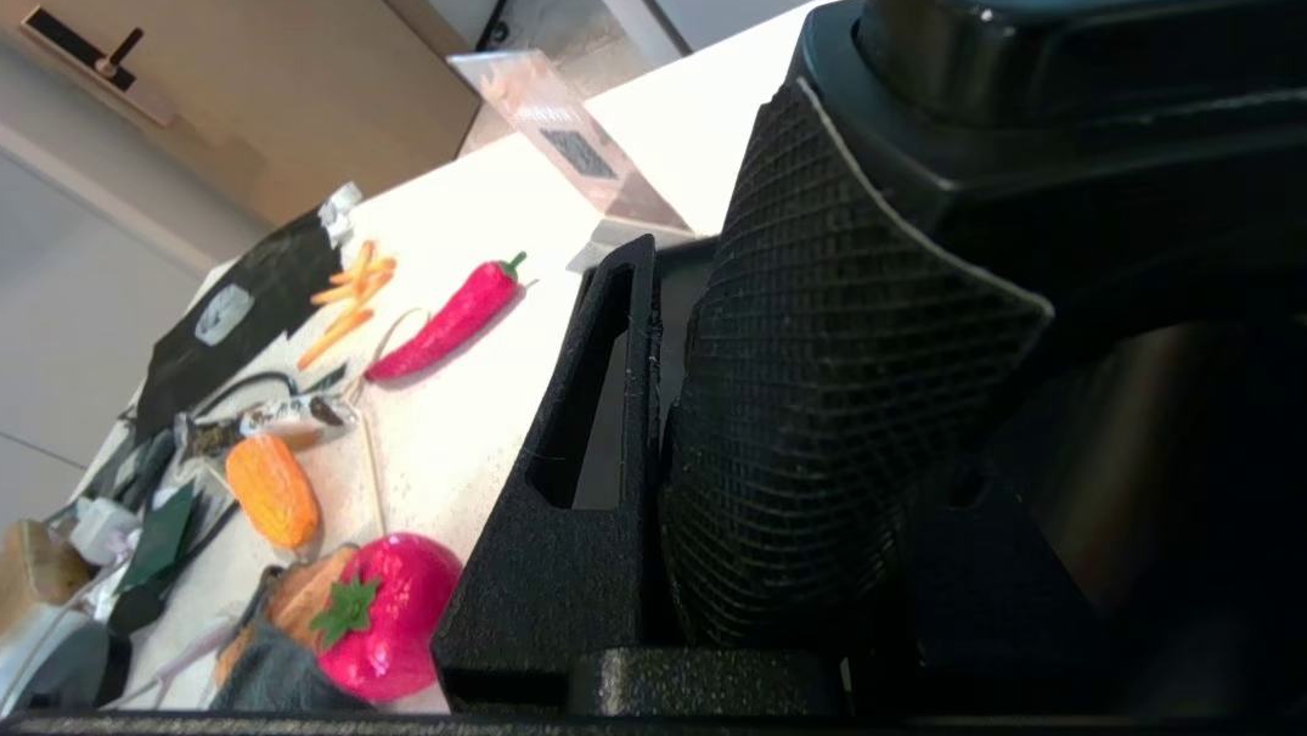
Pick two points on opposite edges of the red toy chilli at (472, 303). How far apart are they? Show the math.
Actual span ≈ 14.3 cm
Endpoints: (392, 378), (525, 255)
Apparent span = √((525 − 392)² + (378 − 255)²) = 181 px
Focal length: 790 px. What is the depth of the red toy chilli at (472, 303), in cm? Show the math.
Distance from the camera = focal length × actual span / apparent span = 790 × 14.3 / 181 = 62.4 cm
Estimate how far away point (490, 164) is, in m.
0.747
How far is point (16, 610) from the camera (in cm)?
63.1
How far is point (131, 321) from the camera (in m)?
1.812
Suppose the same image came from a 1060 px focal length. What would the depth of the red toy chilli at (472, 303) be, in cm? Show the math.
Distance from the camera = focal length × actual span / apparent span = 1060 × 14.3 / 181 = 83.7 cm
